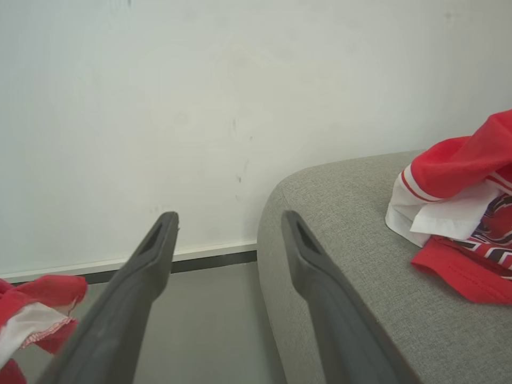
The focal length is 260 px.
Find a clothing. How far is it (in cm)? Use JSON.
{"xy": [484, 207], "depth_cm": 19.4}
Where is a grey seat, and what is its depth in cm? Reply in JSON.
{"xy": [465, 342], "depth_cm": 17.0}
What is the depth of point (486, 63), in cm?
47.7
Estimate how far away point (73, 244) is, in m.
0.60
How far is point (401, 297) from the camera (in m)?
0.21
